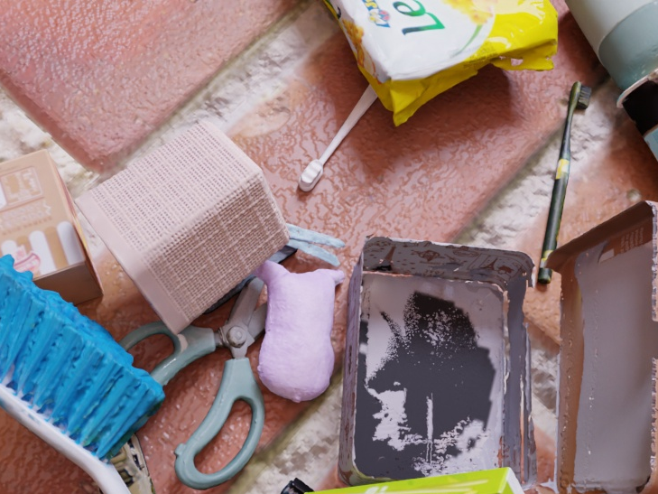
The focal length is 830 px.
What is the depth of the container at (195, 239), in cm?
57.6
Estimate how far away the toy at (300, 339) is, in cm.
62.1
